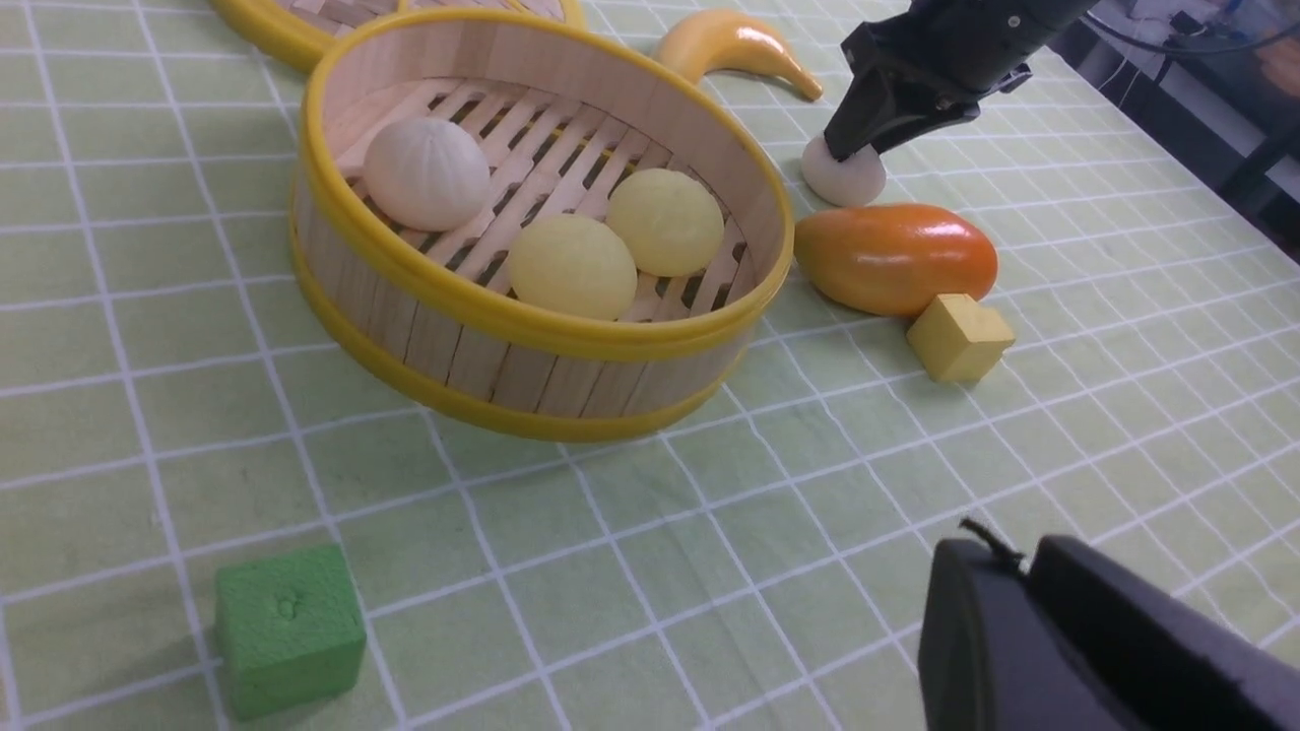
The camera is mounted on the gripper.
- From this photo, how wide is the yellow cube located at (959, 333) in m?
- 0.050 m
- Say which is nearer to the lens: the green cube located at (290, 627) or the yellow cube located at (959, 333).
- the green cube
